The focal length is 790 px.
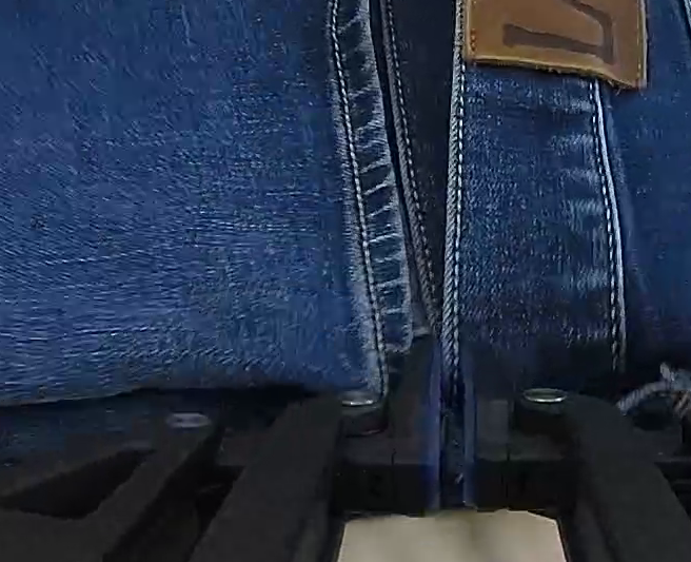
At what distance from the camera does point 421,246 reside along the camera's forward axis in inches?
6.99

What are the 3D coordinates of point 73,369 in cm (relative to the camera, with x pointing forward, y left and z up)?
(14.6, 5.3, -1.8)

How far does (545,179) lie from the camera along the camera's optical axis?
0.17 metres

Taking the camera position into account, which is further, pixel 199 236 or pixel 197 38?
pixel 197 38

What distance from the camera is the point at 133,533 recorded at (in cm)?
7.3

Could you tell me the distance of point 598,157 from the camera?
178 millimetres

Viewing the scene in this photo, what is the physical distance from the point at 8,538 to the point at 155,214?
0.364 feet

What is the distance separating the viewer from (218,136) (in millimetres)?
185

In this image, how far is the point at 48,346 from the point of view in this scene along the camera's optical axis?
5.78 inches

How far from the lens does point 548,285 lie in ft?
0.55

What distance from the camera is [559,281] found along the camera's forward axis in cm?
16.6

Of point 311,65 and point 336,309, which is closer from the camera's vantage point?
point 336,309

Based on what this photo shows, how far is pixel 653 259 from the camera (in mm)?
168

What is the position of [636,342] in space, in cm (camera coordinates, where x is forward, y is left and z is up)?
(16.5, -6.4, -1.5)

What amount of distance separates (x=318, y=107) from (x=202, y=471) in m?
0.12

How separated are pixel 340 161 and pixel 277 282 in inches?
1.46

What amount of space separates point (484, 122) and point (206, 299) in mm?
76

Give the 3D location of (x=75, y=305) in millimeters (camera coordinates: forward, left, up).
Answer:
(154, 55, -6)

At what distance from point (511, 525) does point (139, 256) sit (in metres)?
0.10

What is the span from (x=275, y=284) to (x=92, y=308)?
1.56 inches
